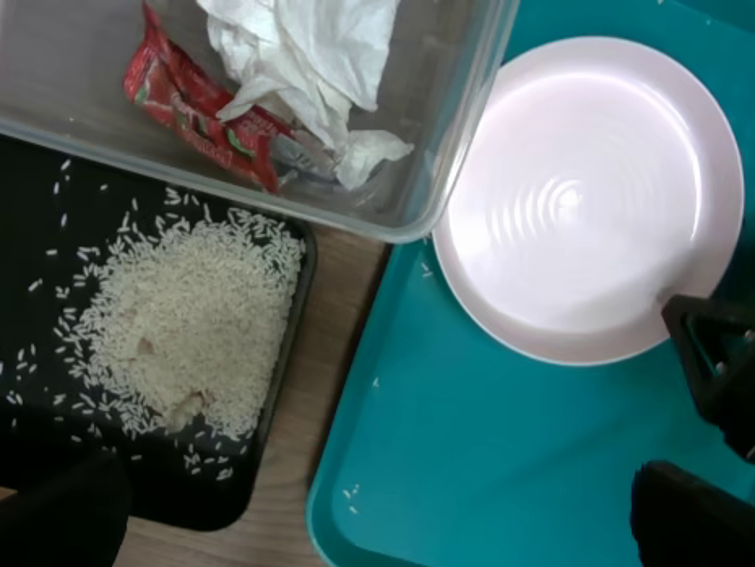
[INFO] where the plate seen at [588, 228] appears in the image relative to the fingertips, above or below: Above
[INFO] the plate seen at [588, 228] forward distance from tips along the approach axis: 23.7 cm
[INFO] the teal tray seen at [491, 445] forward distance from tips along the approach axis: 19.1 cm
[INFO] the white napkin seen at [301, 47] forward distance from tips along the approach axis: 20.9 cm
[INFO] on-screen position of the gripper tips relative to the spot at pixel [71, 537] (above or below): Above
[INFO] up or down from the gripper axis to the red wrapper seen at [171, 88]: Up
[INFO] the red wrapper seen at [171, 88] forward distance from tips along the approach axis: 20.0 cm
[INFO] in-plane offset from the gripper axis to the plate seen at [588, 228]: Right by 12.5 cm / down by 3.4 cm
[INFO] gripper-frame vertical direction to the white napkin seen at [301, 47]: Up
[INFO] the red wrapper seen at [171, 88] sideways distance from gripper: Left by 10.3 cm
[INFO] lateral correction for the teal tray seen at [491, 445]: Right
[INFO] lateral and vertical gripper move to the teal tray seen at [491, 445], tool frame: Right by 6.8 cm / down by 16.5 cm
